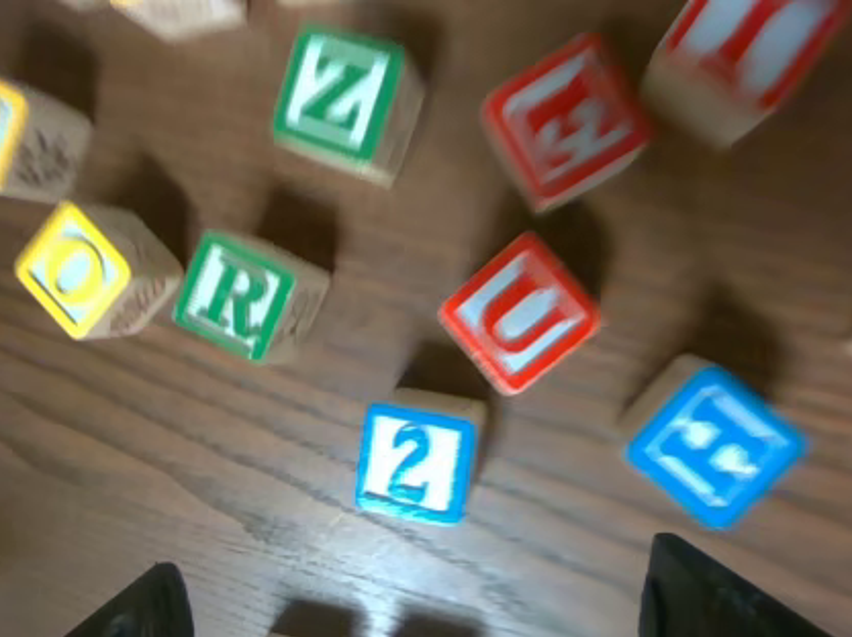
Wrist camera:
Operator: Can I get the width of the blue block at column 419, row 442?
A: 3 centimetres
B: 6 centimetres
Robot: A
